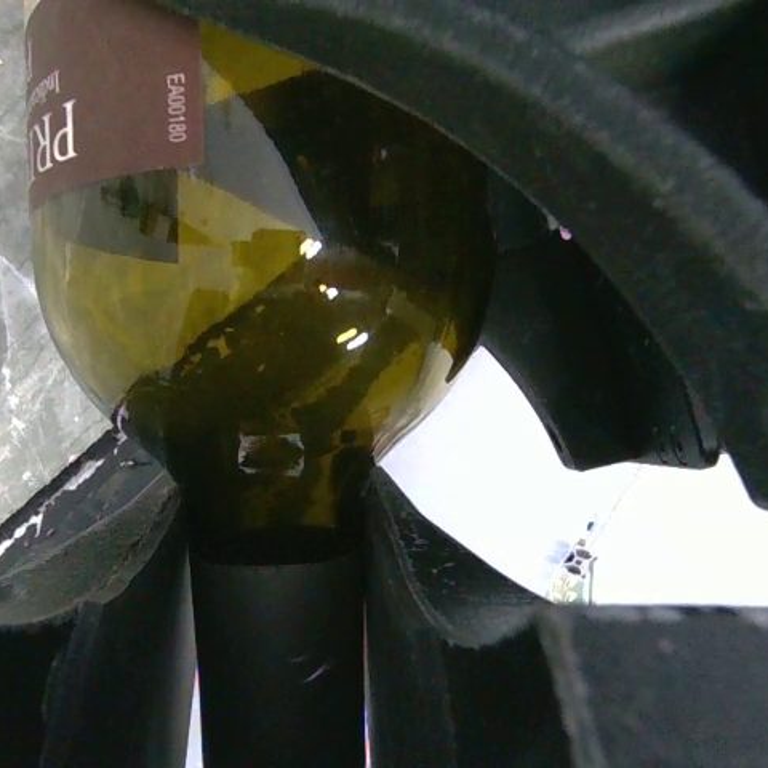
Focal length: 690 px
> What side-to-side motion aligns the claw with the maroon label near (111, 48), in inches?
That's 0.7 inches left.
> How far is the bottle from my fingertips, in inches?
I'd put it at 3.0 inches.
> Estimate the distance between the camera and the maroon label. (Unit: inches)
Its depth is about 3.2 inches.
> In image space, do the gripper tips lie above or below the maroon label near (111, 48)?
The gripper tips appear below the maroon label near (111, 48) in the camera image.
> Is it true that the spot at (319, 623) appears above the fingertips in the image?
No.
